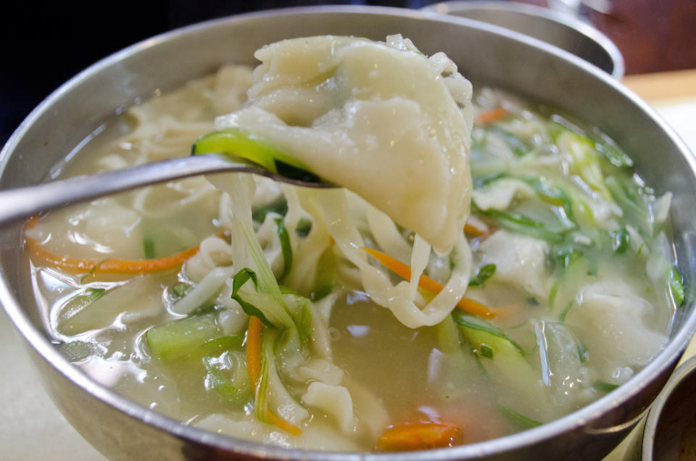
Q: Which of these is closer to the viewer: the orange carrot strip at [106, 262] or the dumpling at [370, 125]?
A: the dumpling
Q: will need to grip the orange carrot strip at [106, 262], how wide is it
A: 0.4 centimeters
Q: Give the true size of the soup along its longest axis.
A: 17.8 centimeters
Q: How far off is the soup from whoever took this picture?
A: 23.1 centimeters
